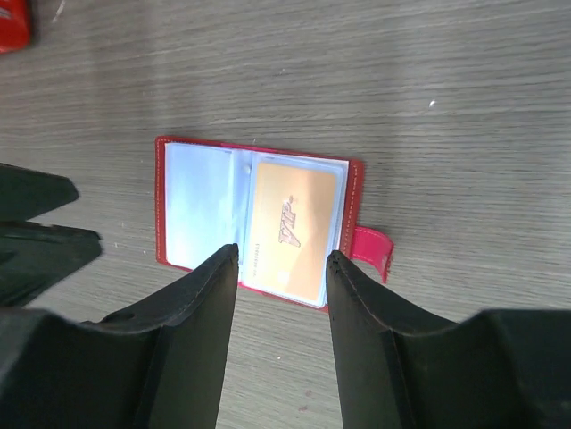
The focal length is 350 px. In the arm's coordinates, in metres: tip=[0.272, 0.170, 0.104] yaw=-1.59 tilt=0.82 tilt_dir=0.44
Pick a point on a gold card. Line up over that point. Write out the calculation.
Gold card: pixel (294, 197)
Going straight down, the gripper lands at: (335, 226)
Offset right in the picture ~ -0.026 m
Offset up in the picture ~ 0.016 m
Picture right, in the arm's axes = (cos(yaw), sin(yaw)) = (cos(-1.59), sin(-1.59)) = (-0.019, -1.000)
Picture up, in the arm's axes = (-sin(yaw), cos(yaw)) = (1.000, -0.019)
Move = offset right * picture right + offset up * picture up = -0.026 * (-0.019, -1.000) + 0.016 * (1.000, -0.019) = (0.016, 0.026) m
Goal = tip + move = (0.272, 0.170) + (0.016, 0.026) = (0.288, 0.196) m
Length of the move = sqrt(0.016**2 + 0.026**2) = 0.031 m
Lined up to begin with (within 0.02 m)? 0.031 >= 0.02, so no
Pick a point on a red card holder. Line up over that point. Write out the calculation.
Red card holder: pixel (361, 243)
Going straight down, the gripper lands at: (335, 226)
Offset right in the picture ~ 0.015 m
Offset up in the picture ~ -0.011 m
Picture right, in the arm's axes = (cos(yaw), sin(yaw)) = (cos(-1.59), sin(-1.59)) = (-0.019, -1.000)
Picture up, in the arm's axes = (-sin(yaw), cos(yaw)) = (1.000, -0.019)
Move = offset right * picture right + offset up * picture up = 0.015 * (-0.019, -1.000) + (-0.011) * (1.000, -0.019) = (-0.011, -0.015) m
Goal = tip + move = (0.272, 0.170) + (-0.011, -0.015) = (0.261, 0.155) m
Length of the move = sqrt((-0.011)**2 + (-0.015)**2) = 0.019 m
Lined up to begin with (within 0.02 m)? 0.019 < 0.02, so yes
